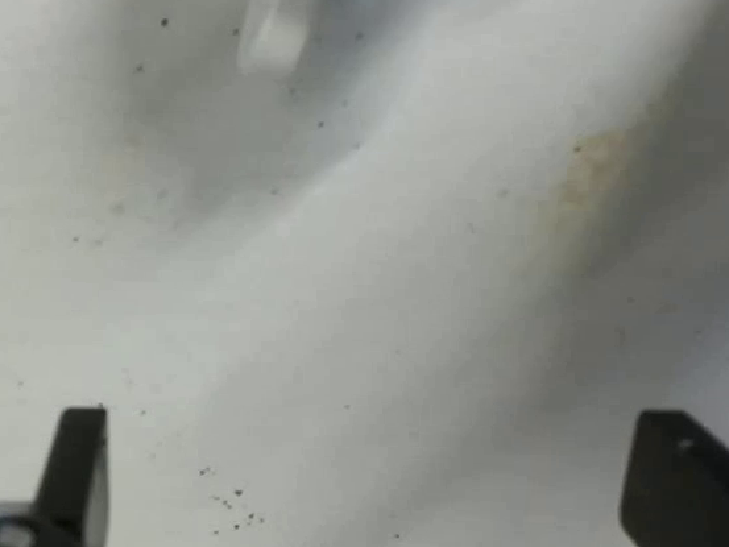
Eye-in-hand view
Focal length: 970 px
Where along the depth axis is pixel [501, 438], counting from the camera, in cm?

Roughly 26.9 centimeters

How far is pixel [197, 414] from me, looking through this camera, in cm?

Roughly 24.4 centimeters

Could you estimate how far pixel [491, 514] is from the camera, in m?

Roughly 0.279 meters

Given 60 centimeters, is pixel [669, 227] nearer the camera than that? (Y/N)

Y

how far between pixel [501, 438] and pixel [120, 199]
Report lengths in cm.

Roughly 12.2 centimeters

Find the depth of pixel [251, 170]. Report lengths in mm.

Roughly 223 millimeters

